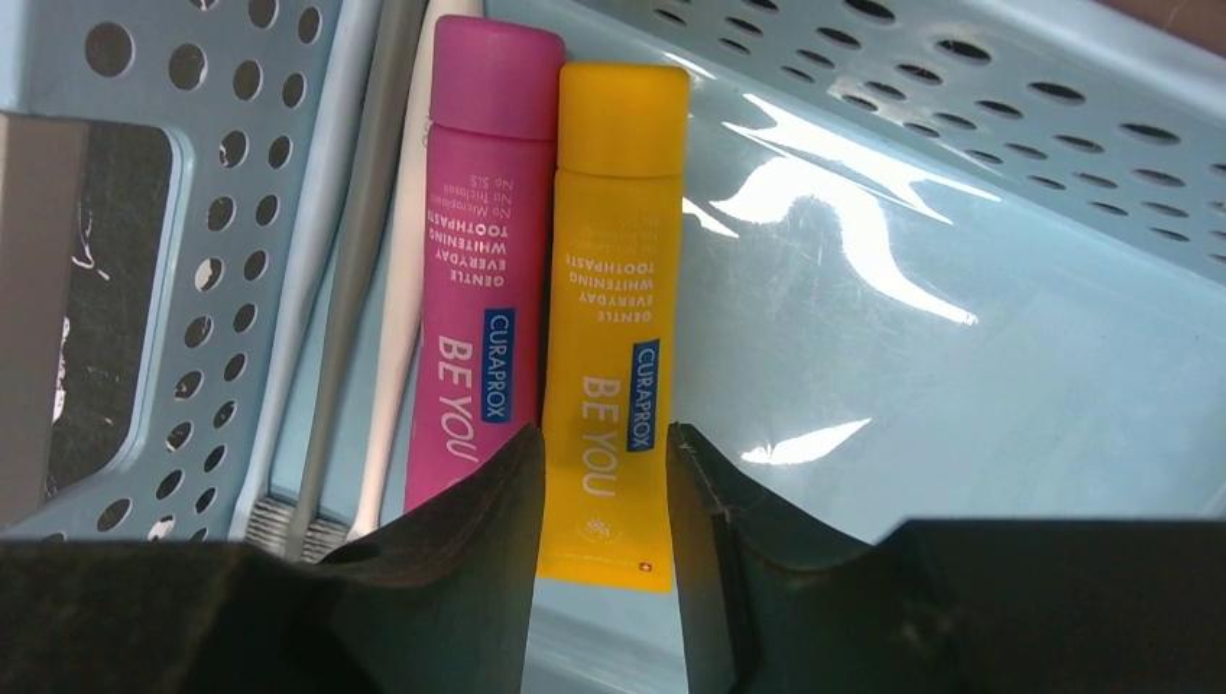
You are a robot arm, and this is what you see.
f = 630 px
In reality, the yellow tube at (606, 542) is 0.030 m wide.
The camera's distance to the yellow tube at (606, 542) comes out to 0.186 m.
